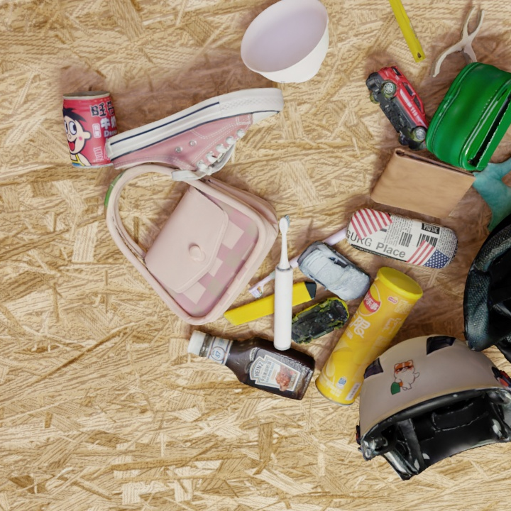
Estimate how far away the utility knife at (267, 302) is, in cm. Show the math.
Edge pixels: (226, 318), (316, 286)
True size across the view: about 14.6 cm
Size in pixels = sqrt((316 - 226)^2 + (318 - 286)^2) = 96 px
Focal length: about 650 px
Distance = focal length * true size / size in pixels = 650 * 14.6 / 96 = 98.9 cm
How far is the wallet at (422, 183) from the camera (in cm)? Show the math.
Edge pixels: (382, 172), (461, 199)
True size across the view: about 11.3 cm
Size in pixels = sqrt((461 - 382)^2 + (199 - 172)^2) = 83 px
Distance = focal length * true size / size in pixels = 650 * 11.3 / 83 = 88.5 cm
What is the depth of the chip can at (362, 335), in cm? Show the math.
Edge pixels: (405, 274), (332, 401)
True size across the view: about 21.7 cm
Size in pixels = sqrt((405 - 332)^2 + (401 - 274)^2) = 146 px
Distance = focal length * true size / size in pixels = 650 * 21.7 / 146 = 96.6 cm
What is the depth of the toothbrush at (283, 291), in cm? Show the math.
Edge pixels: (284, 216), (282, 350)
True size across the view: about 19.2 cm
Size in pixels = sqrt((284 - 282)^2 + (350 - 216)^2) = 134 px
Distance = focal length * true size / size in pixels = 650 * 19.2 / 134 = 93.1 cm
